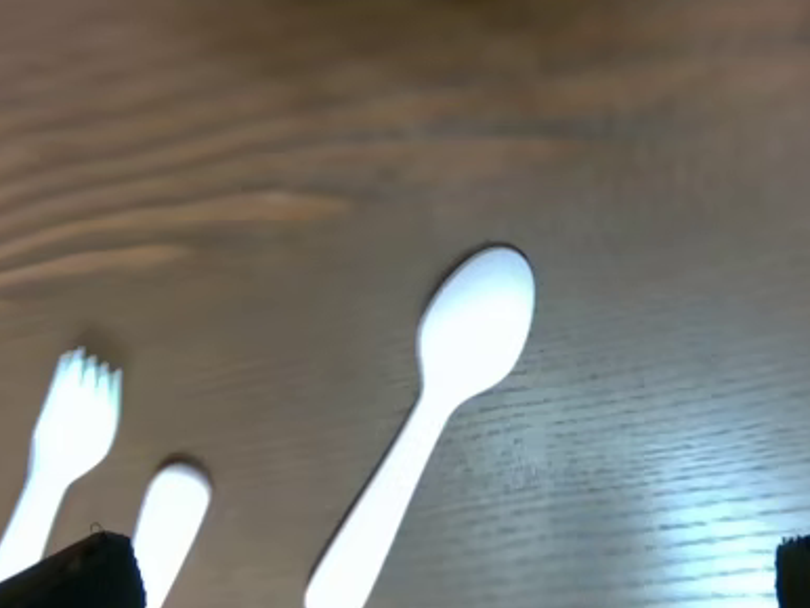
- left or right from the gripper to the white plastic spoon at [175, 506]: left
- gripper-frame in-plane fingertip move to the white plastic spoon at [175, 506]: left by 104 mm, then down by 103 mm
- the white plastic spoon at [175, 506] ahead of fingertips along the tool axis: 132 mm
